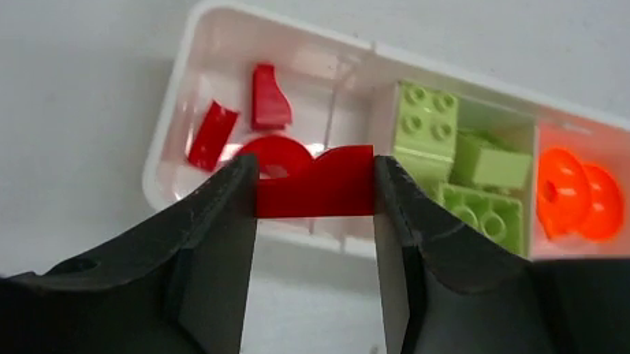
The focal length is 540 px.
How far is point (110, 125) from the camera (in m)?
0.27
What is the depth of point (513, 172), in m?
0.28
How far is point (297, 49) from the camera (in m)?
0.27
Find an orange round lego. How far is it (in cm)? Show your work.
Location: (562, 186)
Edge pixels: (564, 149), (564, 234)
Size in the image = 234 - 149 = 85 px
Actual size: about 4.9 cm
Distance = focal length * actual size / size in the image = 540 * 4.9 / 85 = 31.1 cm
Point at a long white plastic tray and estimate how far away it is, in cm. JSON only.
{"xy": [336, 79], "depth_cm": 29.2}
